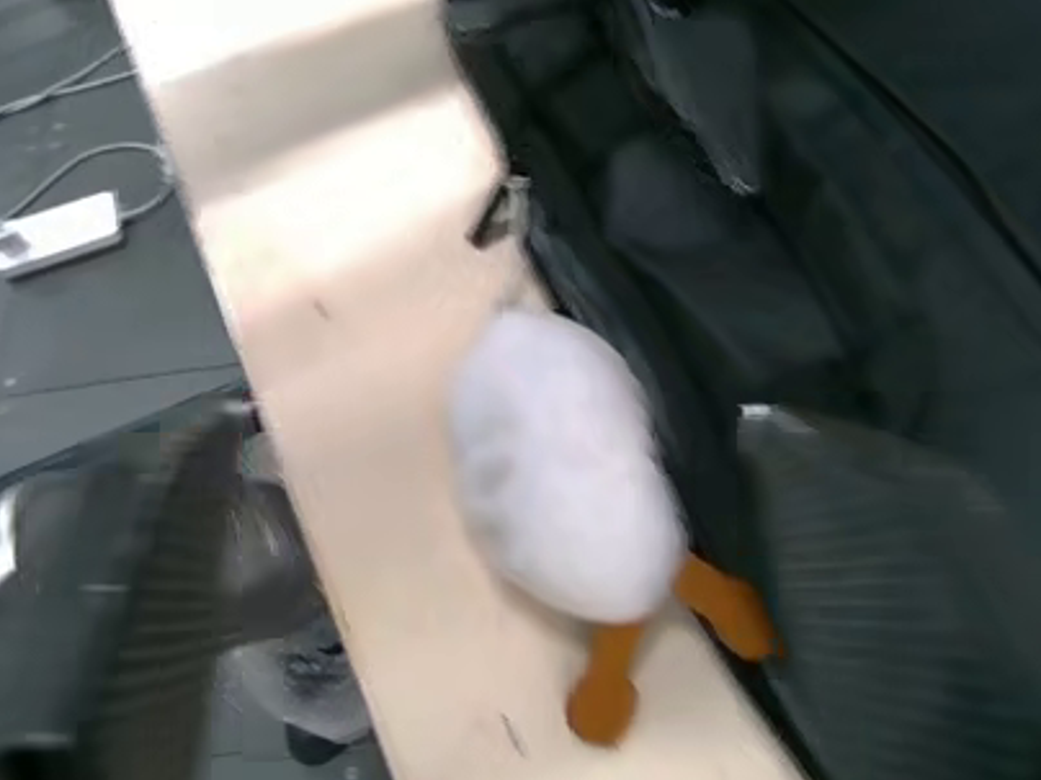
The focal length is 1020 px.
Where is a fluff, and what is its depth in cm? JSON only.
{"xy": [570, 510], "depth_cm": 26.1}
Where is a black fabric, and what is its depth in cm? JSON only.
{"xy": [959, 305], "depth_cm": 25.0}
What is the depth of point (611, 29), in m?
0.322
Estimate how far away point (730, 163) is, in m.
0.285
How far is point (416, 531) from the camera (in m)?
0.277
